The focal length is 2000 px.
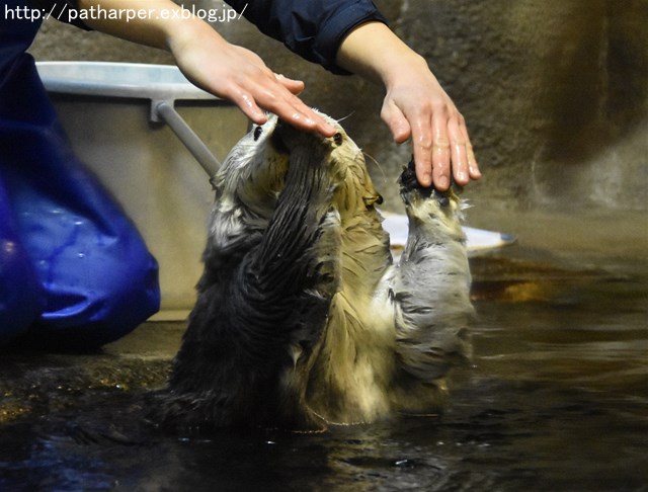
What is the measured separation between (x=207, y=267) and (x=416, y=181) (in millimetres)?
518

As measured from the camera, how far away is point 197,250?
20.5 ft

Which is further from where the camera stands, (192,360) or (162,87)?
(162,87)

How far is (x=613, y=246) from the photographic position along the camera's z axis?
29.4 feet

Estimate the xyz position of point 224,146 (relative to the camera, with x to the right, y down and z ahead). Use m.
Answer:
(-0.31, -0.31, 6.24)

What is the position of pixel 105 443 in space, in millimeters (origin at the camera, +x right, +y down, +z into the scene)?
(-445, 403, 4085)

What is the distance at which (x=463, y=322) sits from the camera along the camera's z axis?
13.8 feet

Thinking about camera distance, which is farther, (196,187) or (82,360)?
(196,187)

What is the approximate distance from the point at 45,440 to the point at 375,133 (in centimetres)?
747

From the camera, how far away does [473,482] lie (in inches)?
142

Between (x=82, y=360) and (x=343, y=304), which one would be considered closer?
(x=343, y=304)

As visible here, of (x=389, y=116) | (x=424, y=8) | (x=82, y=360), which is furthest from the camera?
(x=424, y=8)

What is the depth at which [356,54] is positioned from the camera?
4.54 meters

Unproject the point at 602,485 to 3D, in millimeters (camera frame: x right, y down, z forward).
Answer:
(498, 428, 3580)

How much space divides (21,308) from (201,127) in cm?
143

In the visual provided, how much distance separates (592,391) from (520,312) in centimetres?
184

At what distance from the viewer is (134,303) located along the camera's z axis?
5.24 m

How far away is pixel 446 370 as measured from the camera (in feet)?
14.0

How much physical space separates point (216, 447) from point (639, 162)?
8.17 meters

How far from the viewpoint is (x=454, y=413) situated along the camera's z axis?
4524mm

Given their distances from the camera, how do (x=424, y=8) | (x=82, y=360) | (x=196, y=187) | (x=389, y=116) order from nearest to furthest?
(x=389, y=116)
(x=82, y=360)
(x=196, y=187)
(x=424, y=8)

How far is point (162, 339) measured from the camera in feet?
18.9

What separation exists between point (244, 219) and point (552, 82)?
25.0 feet
